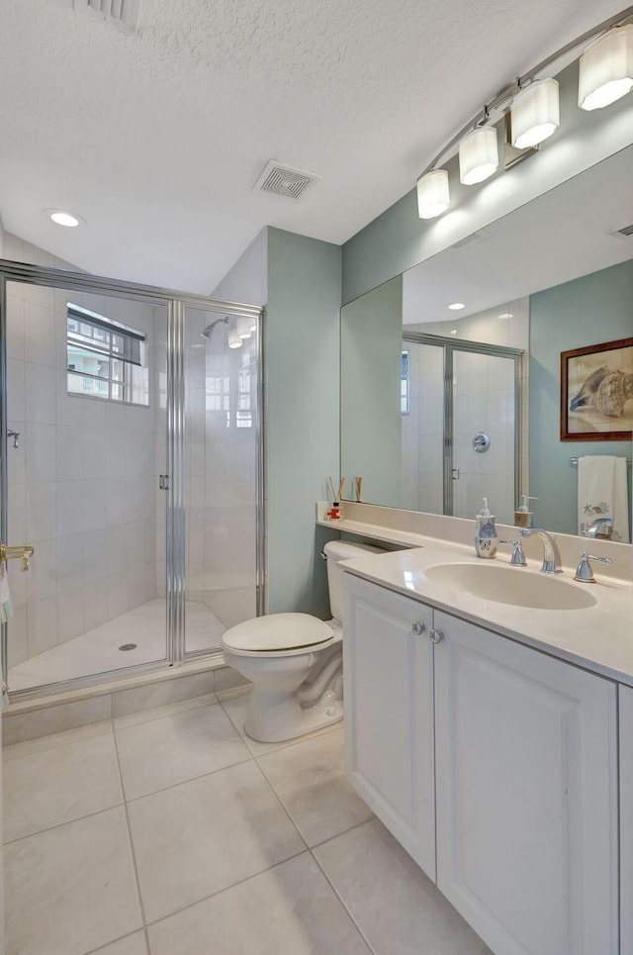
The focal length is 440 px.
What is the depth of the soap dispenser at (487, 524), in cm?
157.8
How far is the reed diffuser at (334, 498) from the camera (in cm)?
249.3
